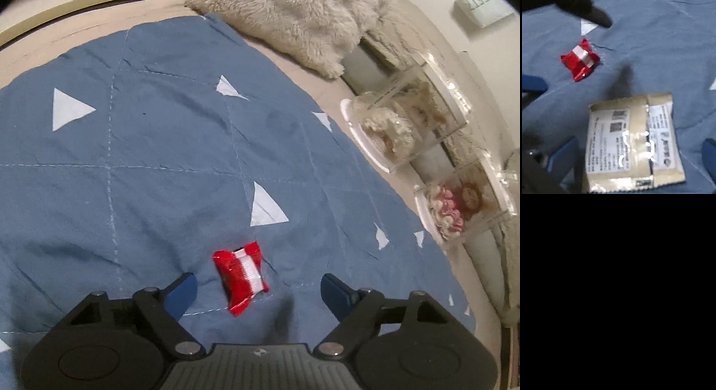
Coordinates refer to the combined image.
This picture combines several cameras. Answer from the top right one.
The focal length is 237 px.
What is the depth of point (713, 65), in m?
0.202
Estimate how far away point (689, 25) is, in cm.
24.4
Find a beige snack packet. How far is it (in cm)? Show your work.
Pixel: (633, 146)
Opposite edges: (584, 152), (675, 137)
Size in pixels = sqrt((675 - 584)^2 + (152 - 137)^2) = 92 px
Physical size ≈ 6.5 cm
Distance = focal length * physical size / size in pixels = 237 * 6.5 / 92 = 16.7 cm
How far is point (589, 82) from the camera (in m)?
0.213
